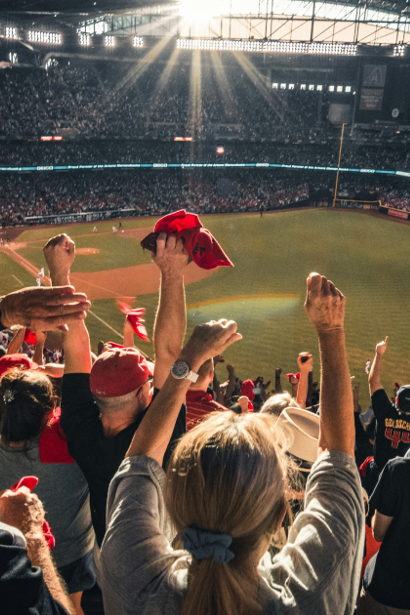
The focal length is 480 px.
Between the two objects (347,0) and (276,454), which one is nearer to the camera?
(276,454)

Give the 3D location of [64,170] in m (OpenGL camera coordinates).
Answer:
(-13.35, 12.99, -45.25)

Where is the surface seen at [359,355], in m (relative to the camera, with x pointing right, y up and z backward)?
(5.56, -1.72, -17.20)

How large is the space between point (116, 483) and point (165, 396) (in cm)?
42

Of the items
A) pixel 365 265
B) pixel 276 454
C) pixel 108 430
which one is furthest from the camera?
pixel 365 265

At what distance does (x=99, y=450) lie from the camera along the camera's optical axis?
2.83 m

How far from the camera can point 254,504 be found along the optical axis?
156cm

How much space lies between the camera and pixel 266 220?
39.8 meters

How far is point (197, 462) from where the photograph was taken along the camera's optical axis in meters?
1.59

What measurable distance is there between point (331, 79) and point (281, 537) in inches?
2222

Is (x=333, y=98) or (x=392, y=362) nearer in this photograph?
(x=392, y=362)

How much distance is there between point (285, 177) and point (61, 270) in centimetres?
4983

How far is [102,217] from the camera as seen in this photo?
4203 cm

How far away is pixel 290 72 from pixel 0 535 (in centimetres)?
5798

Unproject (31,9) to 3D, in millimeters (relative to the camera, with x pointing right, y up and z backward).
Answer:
(-11659, 19959, -32000)

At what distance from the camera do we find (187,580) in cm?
160

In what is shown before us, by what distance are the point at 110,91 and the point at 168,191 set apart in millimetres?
13668

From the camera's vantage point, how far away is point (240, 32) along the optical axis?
5047 cm

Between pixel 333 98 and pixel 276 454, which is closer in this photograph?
pixel 276 454

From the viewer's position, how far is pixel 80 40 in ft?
157

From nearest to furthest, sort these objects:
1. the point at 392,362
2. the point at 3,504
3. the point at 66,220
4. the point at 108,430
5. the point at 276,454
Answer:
1. the point at 276,454
2. the point at 3,504
3. the point at 108,430
4. the point at 392,362
5. the point at 66,220

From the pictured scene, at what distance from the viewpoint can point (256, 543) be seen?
159 cm

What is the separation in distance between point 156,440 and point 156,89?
56.5 meters
